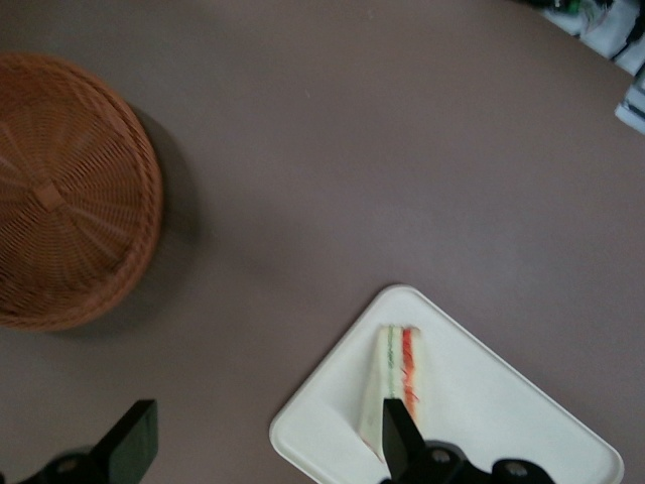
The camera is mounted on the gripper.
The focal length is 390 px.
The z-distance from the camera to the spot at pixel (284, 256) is 46.4 centimetres.
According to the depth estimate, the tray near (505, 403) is 46.9 centimetres from the camera.
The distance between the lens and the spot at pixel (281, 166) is 45.5 centimetres.
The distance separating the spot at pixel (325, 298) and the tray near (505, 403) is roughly 25.3 centimetres.
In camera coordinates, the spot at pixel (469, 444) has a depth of 47.4 centimetres.
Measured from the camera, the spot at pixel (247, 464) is 48.5 centimetres away.
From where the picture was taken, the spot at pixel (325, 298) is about 46.7 centimetres away.
